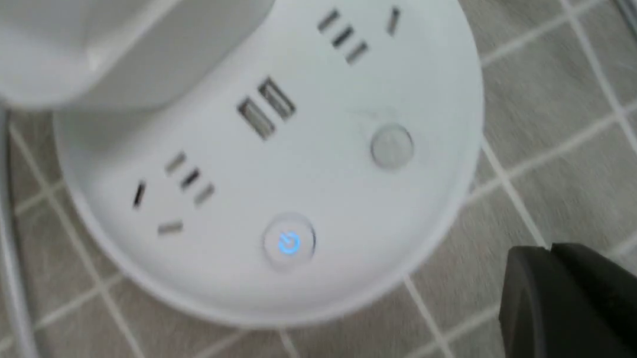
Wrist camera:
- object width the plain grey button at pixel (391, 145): 1.3 centimetres
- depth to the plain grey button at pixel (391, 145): 16.2 centimetres
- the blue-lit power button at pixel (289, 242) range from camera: 16.2 centimetres
